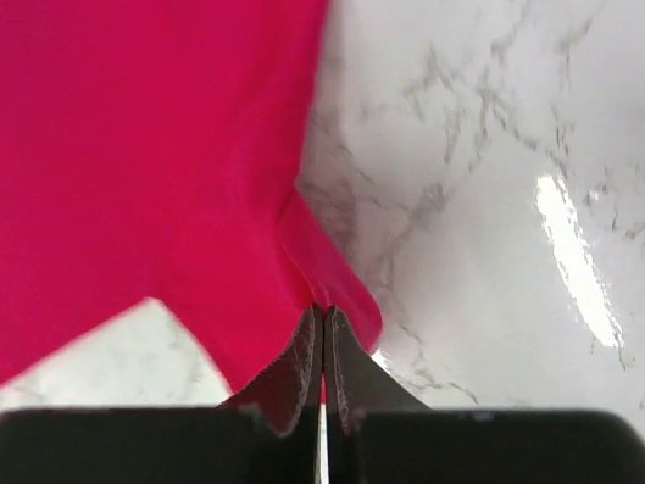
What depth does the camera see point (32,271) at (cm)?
Roughly 32.8 centimeters from the viewpoint.

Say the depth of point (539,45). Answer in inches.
Roughly 8.1 inches from the viewpoint.

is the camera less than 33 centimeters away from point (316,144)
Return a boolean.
true

